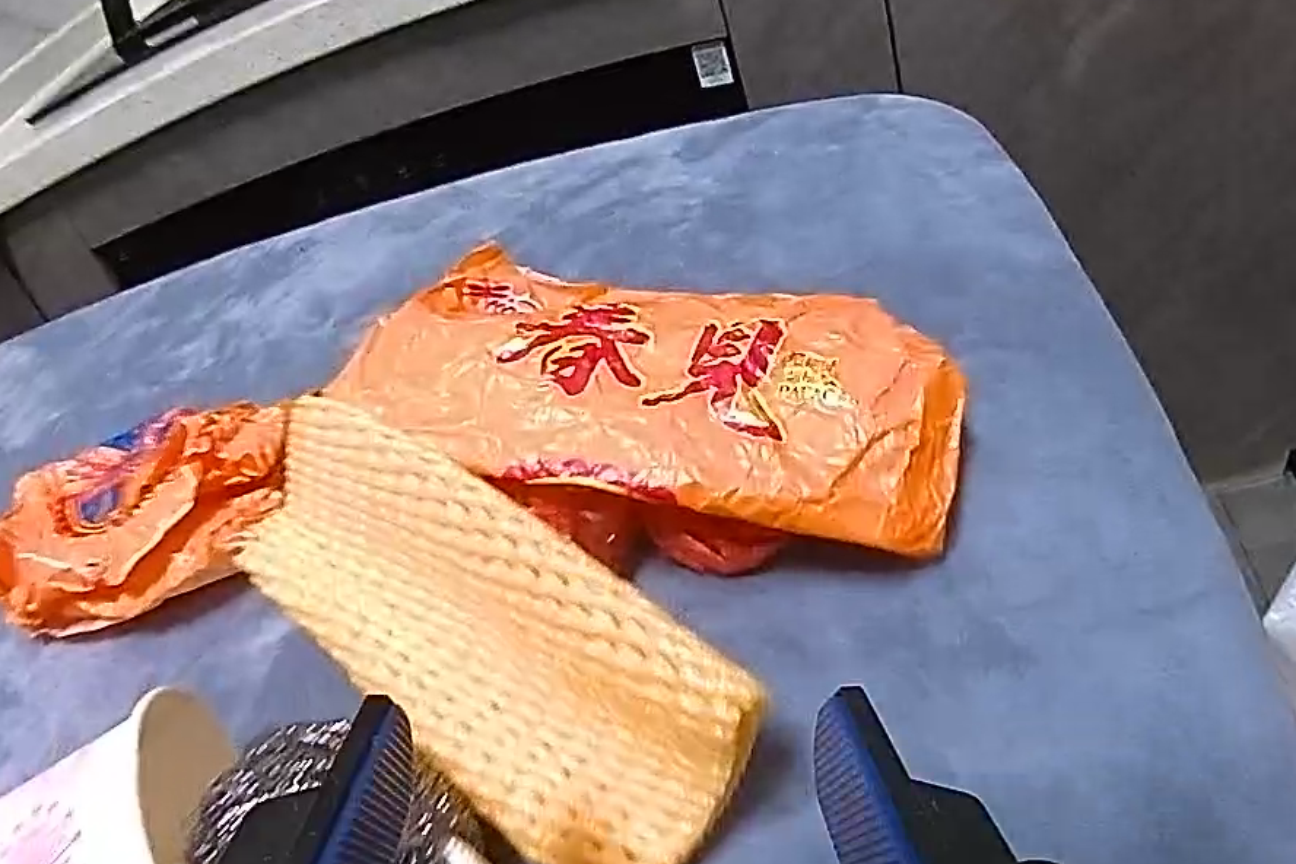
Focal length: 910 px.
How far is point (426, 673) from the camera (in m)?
0.182
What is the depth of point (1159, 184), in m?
0.650
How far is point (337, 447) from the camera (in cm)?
20.3
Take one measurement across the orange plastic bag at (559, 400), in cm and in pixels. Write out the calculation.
Actual span ≈ 15.2 cm
Edge pixels: (344, 369), (957, 459)
Span in the image = √((957 - 344)² + (459 - 369)²) = 620 px
